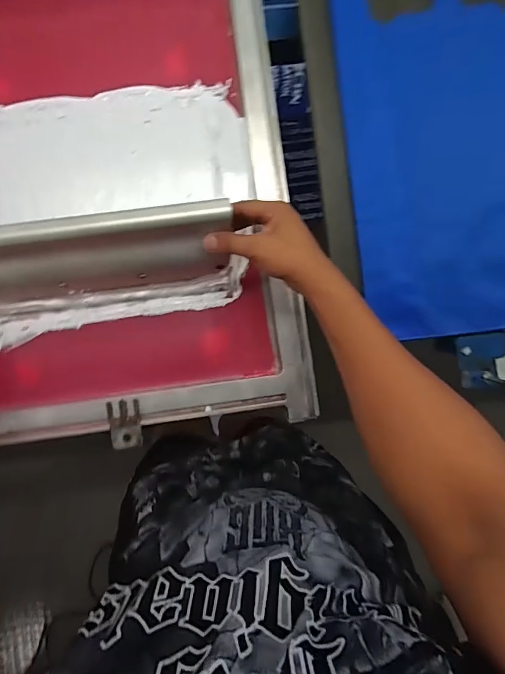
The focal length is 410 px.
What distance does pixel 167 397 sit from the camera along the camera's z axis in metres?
0.512

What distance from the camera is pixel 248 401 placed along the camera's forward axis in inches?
20.96

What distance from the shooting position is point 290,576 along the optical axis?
1.039 feet

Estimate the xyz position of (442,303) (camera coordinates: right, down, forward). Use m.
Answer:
(0.248, -0.055, 0.605)

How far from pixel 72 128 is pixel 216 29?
23.5 centimetres

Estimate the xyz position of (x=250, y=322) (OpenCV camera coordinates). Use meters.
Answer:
(-0.010, -0.025, 0.546)

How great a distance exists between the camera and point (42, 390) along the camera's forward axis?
51.7 cm

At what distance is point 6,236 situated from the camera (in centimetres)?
38.2

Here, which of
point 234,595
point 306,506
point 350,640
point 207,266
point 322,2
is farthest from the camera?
point 322,2

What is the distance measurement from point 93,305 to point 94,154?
0.662 feet

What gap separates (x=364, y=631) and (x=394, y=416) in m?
0.166

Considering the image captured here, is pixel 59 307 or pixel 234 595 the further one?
pixel 59 307

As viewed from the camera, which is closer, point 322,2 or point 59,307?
point 59,307

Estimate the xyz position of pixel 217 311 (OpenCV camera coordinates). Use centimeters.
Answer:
(-5.2, -3.8, 53.5)

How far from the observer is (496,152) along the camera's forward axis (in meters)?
0.594

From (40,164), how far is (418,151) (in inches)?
19.99

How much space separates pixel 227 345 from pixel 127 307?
0.459 ft

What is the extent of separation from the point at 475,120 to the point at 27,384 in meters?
0.701

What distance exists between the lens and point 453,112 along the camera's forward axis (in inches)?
22.74

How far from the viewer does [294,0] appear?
0.529m

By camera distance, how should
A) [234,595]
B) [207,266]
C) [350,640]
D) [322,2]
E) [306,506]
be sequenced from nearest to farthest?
[350,640]
[234,595]
[306,506]
[207,266]
[322,2]

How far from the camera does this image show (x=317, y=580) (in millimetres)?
323

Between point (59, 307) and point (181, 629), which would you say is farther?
point (59, 307)
